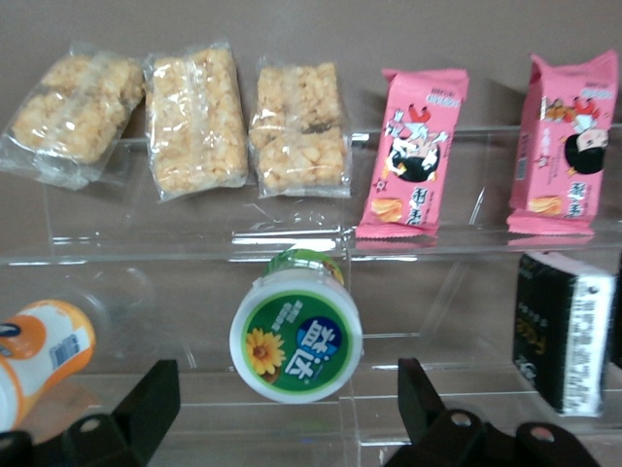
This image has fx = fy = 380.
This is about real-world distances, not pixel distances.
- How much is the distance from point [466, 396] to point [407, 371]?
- 257mm
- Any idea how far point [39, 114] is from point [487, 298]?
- 378mm
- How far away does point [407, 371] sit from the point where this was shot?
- 125mm
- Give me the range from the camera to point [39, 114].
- 261mm
